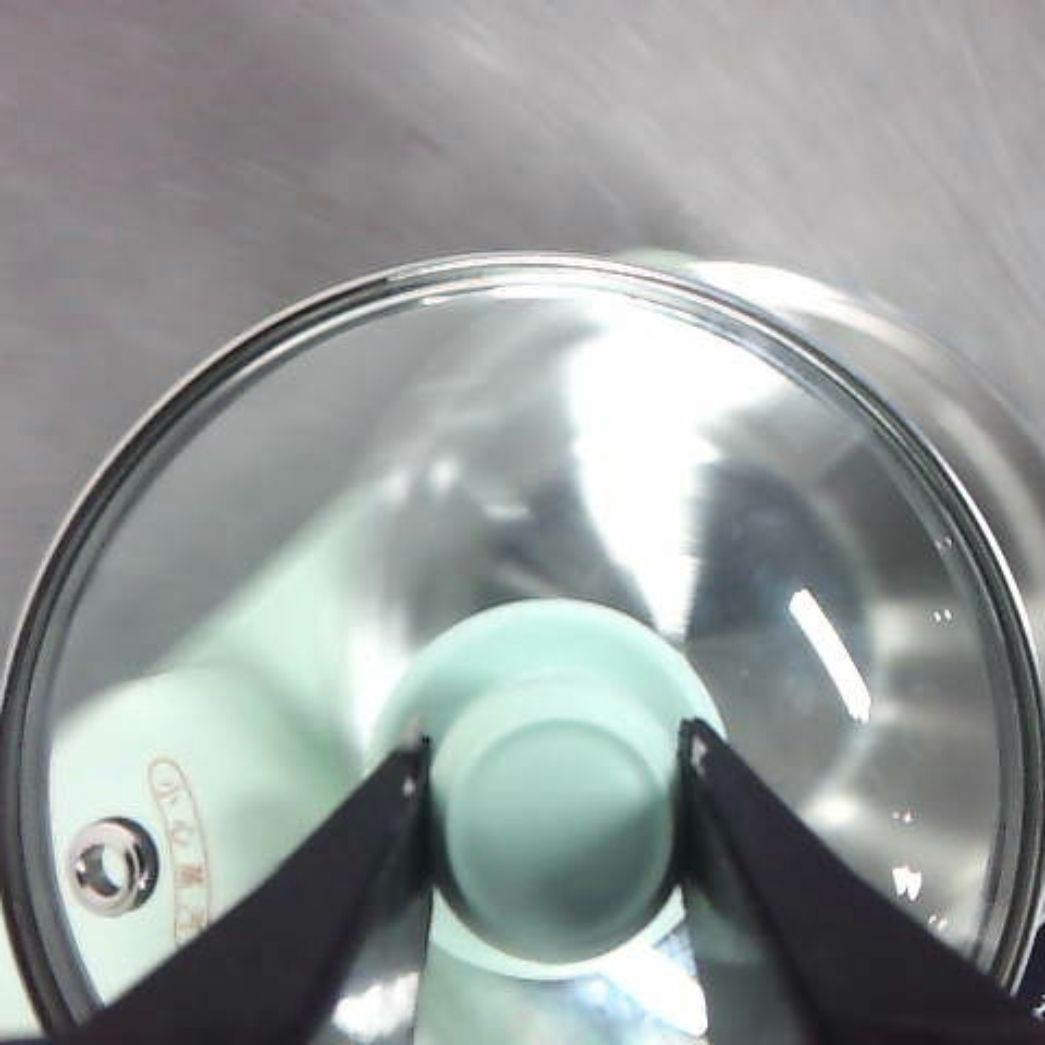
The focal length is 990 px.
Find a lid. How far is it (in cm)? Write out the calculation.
Position in the image: (523, 510)
Edge pixels: (15, 642), (1017, 654)
Size in pixels = √((1017 - 15)² + (654 - 642)²) = 1002 px
Physical size ≈ 14.8 cm
Depth = focal length × physical size / size in pixels = 990 × 14.8 / 1002 = 14.6 cm
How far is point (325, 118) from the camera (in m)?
0.35
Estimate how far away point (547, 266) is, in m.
0.15
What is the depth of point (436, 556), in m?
0.16
